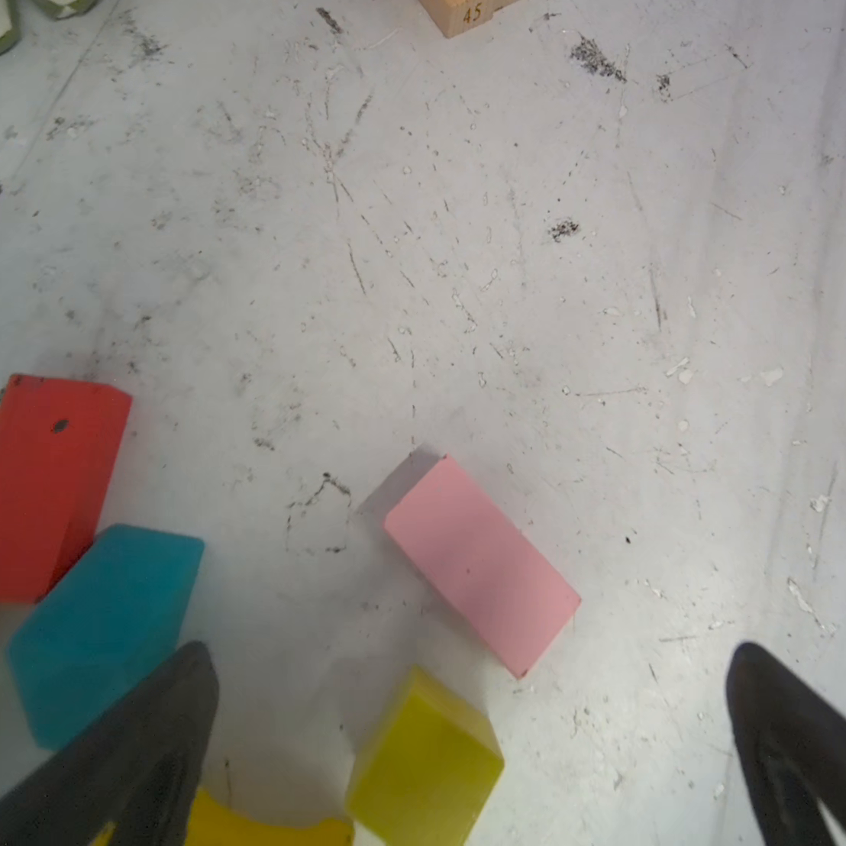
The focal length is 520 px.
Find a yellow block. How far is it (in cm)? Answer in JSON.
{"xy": [427, 756], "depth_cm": 12.9}
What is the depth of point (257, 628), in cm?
15.9
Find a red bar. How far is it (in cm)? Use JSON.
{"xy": [33, 484], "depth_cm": 14.9}
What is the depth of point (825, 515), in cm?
19.0
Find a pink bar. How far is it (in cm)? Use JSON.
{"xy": [483, 564], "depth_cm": 15.8}
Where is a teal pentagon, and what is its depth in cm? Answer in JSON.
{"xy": [107, 629], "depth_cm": 13.4}
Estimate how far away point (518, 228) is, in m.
0.206
